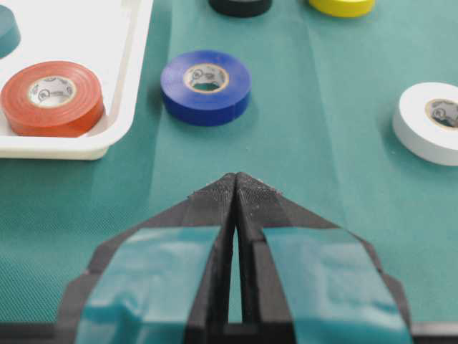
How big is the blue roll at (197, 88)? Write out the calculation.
Actual size ≈ 7.2 cm
Edge pixels: (162, 88), (250, 88)
Apparent size = 250 - 162 = 88 px
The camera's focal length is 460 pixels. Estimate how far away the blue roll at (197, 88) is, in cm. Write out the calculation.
Depth = focal length × actual size / apparent size = 460 × 7.2 / 88 = 37.6 cm
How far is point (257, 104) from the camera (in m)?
0.383
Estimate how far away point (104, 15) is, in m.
0.451
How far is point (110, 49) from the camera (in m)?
0.418
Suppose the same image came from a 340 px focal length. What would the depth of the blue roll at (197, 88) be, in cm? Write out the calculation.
Depth = focal length × actual size / apparent size = 340 × 7.2 / 88 = 27.8 cm
